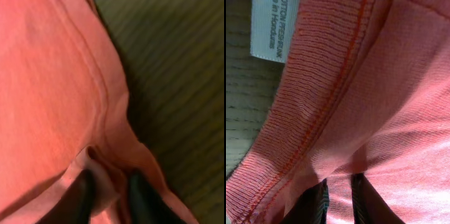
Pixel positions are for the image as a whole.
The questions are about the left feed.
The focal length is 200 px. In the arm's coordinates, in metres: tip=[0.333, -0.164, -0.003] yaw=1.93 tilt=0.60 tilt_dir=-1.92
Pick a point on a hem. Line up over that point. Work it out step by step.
Hem: at (114, 112)
Where the gripper would land: (109, 184)
Offset right in the picture ~ -0.001 m
Offset up in the picture ~ 0.034 m
Picture right, in the arm's axes = (cos(yaw), sin(yaw)) = (cos(1.93), sin(1.93)) = (-0.352, 0.936)
Picture up, in the arm's axes = (-sin(yaw), cos(yaw)) = (-0.936, -0.352)
Move = offset right * picture right + offset up * picture up = -0.001 * (-0.352, 0.936) + 0.034 * (-0.936, -0.352) = (-0.031, -0.013) m
New position = tip + move = (0.333, -0.164) + (-0.031, -0.013) = (0.302, -0.177) m
Distance to move = sqrt((-0.031)**2 + (-0.013)**2) = 0.034 m
Lined up before moving (within 0.02 m)? 0.034 >= 0.02, so no
